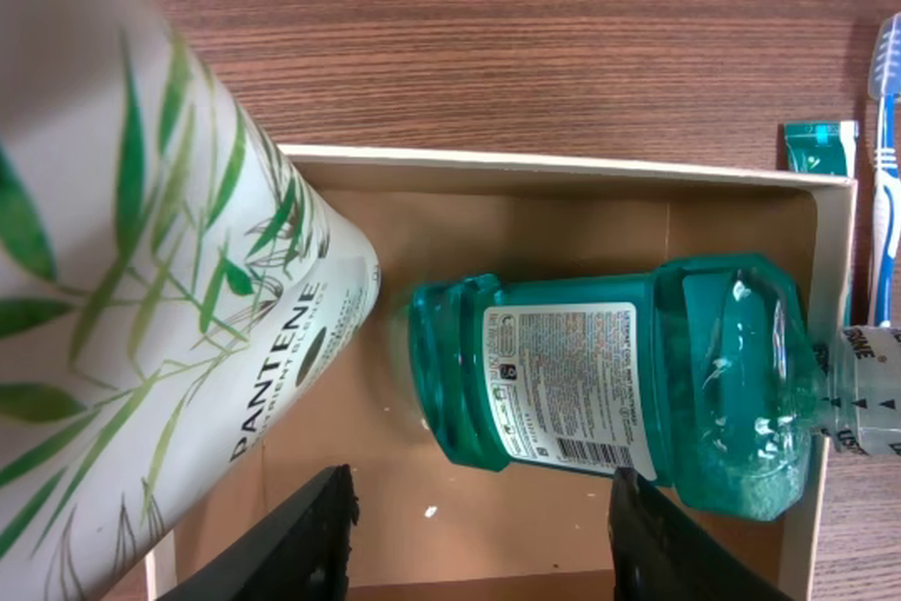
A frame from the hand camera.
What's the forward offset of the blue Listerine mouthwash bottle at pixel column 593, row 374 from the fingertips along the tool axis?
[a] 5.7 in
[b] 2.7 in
[b]

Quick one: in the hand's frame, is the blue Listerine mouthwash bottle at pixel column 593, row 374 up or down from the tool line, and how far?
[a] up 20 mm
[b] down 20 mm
[b]

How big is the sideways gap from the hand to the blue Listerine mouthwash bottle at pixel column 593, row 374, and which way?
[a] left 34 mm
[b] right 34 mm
[b]

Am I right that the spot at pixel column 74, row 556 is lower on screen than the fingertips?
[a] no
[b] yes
[b]

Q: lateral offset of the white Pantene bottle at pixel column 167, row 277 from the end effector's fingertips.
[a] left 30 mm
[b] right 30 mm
[a]

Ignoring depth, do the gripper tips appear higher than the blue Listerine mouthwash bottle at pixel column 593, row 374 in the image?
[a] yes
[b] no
[b]

